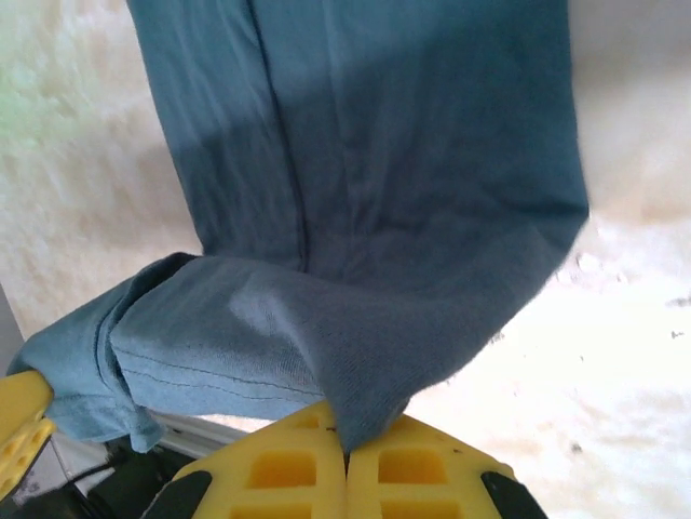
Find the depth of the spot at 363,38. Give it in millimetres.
196 millimetres
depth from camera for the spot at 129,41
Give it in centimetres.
28.3 centimetres
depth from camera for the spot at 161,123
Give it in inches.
11.2 inches
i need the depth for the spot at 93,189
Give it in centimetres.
36.5 centimetres
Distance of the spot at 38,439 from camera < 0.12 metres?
no
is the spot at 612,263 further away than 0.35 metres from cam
no
